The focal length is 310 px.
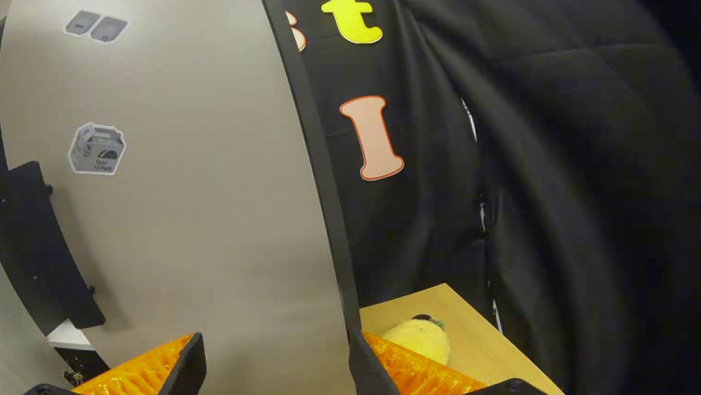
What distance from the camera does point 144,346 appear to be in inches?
6.96

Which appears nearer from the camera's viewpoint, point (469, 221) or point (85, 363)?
point (85, 363)

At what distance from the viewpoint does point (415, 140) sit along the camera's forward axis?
1010 millimetres

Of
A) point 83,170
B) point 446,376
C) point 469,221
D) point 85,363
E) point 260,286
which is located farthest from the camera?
point 469,221

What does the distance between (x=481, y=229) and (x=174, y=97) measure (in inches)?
37.84

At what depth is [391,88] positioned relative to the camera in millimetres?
973

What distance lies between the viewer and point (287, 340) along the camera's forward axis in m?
0.234

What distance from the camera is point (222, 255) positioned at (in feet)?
0.655

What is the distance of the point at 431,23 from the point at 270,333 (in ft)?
3.698

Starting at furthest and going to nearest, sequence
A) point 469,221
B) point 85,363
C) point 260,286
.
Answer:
point 469,221, point 85,363, point 260,286

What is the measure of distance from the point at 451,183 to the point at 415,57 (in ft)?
1.733

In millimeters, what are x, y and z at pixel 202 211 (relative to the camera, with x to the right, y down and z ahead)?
(-103, 11, 190)

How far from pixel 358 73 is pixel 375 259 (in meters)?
0.696

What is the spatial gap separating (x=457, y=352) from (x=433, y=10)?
3.749 ft

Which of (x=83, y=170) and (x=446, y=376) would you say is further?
(x=83, y=170)

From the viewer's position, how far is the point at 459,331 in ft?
1.972

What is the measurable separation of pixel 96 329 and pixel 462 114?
1062mm

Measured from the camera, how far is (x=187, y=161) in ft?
0.594

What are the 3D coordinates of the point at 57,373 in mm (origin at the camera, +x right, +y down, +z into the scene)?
(-419, 310, 198)

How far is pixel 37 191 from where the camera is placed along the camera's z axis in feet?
0.355

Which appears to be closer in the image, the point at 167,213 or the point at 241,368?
the point at 167,213

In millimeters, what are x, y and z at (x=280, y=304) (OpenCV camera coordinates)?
(-54, 99, 225)

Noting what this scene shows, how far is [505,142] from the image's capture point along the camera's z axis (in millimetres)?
765
